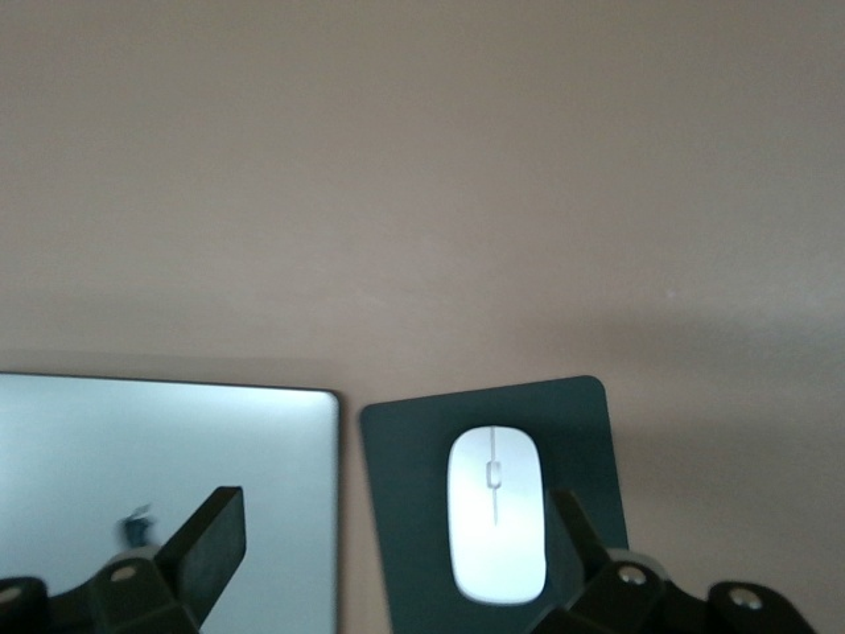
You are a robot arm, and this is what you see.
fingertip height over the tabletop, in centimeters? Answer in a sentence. To bring its tips level with the tabletop, the hand must descend 17.3 centimetres.
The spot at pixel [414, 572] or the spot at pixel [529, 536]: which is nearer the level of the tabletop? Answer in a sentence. The one that's lower is the spot at pixel [414, 572].
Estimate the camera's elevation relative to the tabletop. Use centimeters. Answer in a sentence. The camera is 33.3 centimetres above the tabletop.
